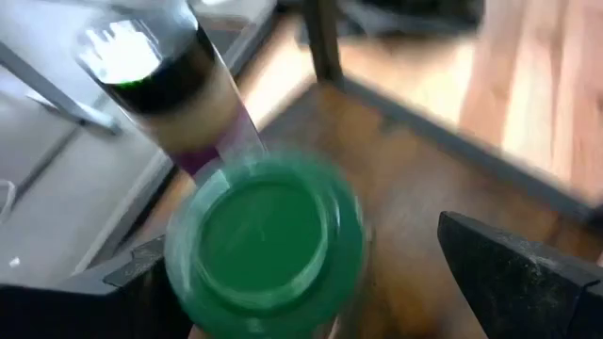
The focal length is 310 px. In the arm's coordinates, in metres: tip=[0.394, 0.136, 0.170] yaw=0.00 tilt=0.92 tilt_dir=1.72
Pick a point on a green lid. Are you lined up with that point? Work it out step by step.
Green lid: pixel (268, 246)
Going straight down, the gripper lands at: (346, 271)
Error right in the picture ≈ -0.009 m
Error up in the picture ≈ -0.021 m, after correcting for the viewing angle (in raw pixels, the point is above the landing spot)
Picture right, in the arm's axes = (cos(yaw), sin(yaw)) = (cos(0.00), sin(0.00)) = (1.000, 0.000)
Picture up, in the arm's axes = (-sin(yaw), cos(yaw)) = (0.000, 1.000)
Move = error right × picture right + error up × picture up = -0.009 × (1.000, 0.000) + (-0.021) × (0.000, 1.000) = (-0.009, -0.021) m
Target = tip + move = (0.394, 0.136) + (-0.009, -0.021) = (0.385, 0.115) m
Distance to move = √((-0.009)² + (-0.021)²) = 0.023 m
Lined up (within 0.02 m)? 0.023 ≥ 0.02, so no
